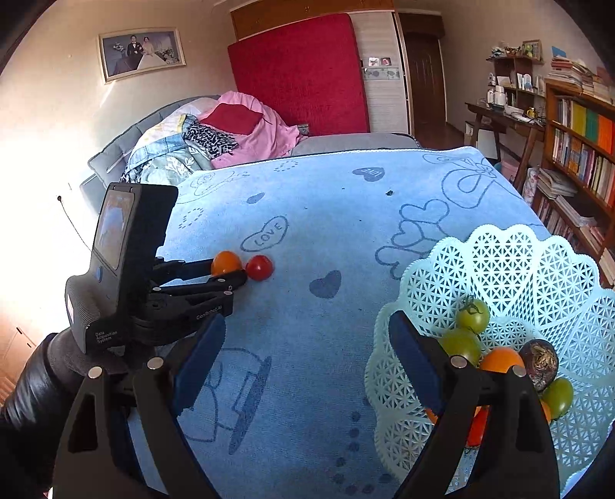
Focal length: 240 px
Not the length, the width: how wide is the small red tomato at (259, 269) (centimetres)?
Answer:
2.8 cm
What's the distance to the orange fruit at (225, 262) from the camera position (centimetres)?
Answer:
24.7 cm
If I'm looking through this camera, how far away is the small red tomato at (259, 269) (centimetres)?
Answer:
24.3 cm
